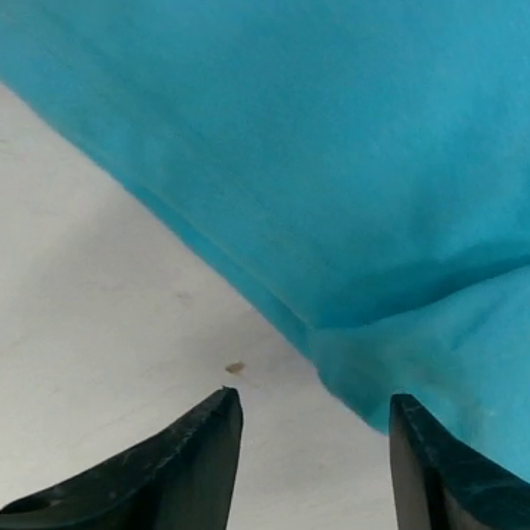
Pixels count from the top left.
1. Question for the scene: gripper goes 2 cm ahead in its facing direction — is the turquoise cloth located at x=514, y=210 still beyond it? Return JSON.
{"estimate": true}
2. In which lateral direction, left or right, does the turquoise cloth sit relative to the gripper? Return JSON.
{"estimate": "right"}
